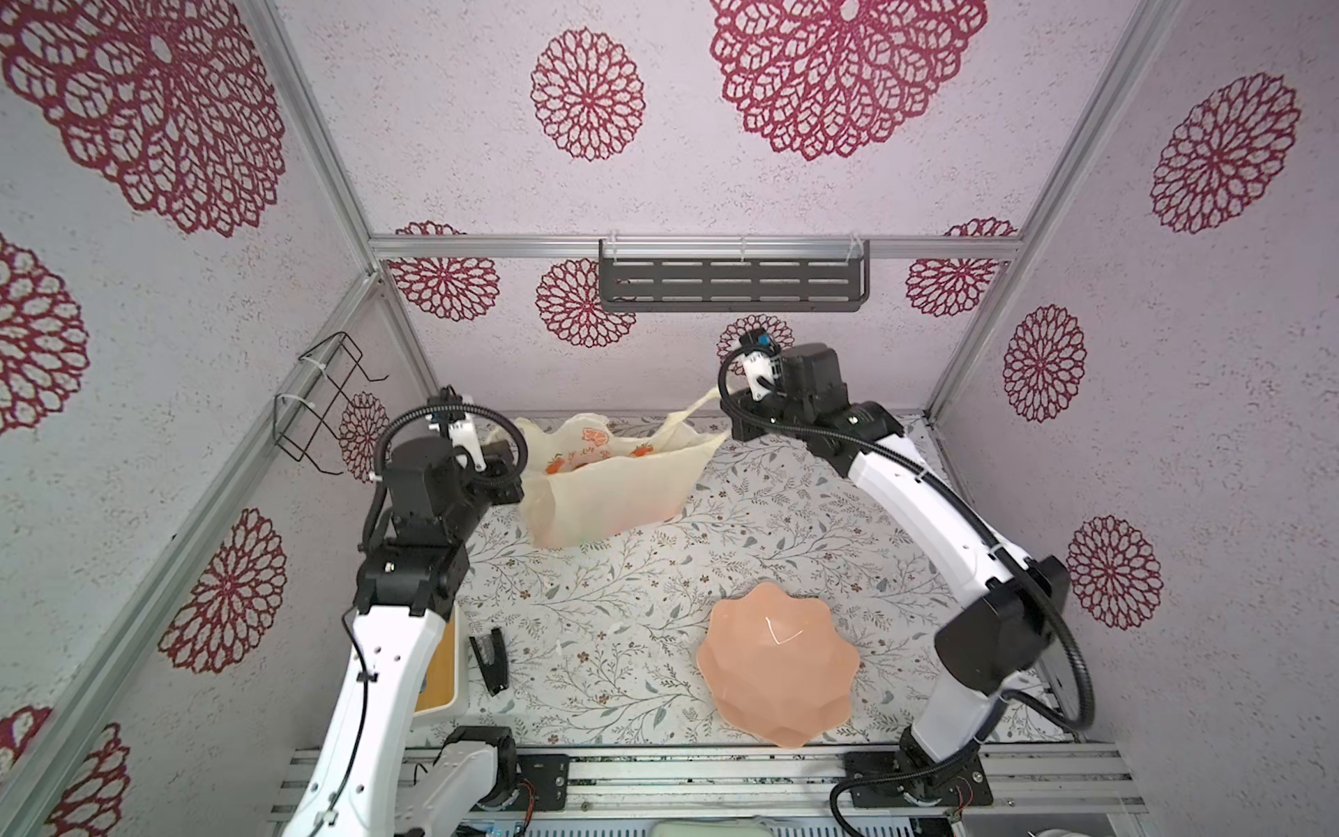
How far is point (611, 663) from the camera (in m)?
0.873
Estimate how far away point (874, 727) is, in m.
0.811
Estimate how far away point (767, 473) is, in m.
1.130
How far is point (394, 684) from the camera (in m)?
0.423
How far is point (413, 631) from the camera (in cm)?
44.5
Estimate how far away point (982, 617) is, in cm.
45.8
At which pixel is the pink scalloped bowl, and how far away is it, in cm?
(766, 646), 89.1 cm
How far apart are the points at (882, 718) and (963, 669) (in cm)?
37.6
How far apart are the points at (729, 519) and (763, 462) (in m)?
0.172
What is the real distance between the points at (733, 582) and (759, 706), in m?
0.224
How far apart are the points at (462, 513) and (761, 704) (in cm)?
55.3
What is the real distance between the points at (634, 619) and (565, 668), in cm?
14.0
